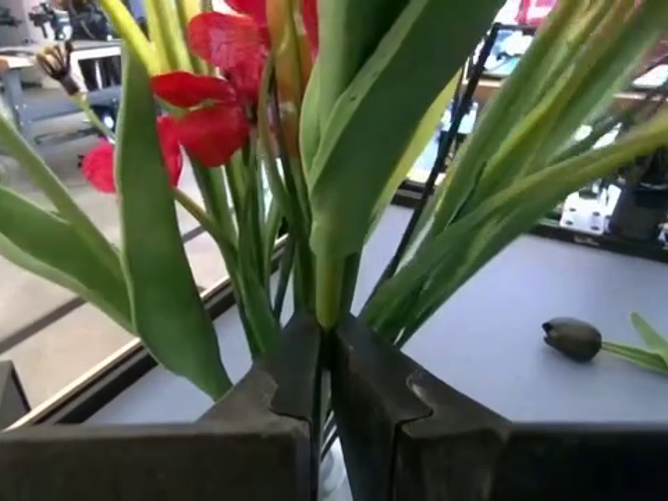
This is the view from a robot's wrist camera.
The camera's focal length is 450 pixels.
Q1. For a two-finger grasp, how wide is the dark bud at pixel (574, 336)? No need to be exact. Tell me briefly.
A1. Something like 3 cm.

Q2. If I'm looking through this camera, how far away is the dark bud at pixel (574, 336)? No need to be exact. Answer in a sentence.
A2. Its depth is about 40 cm.

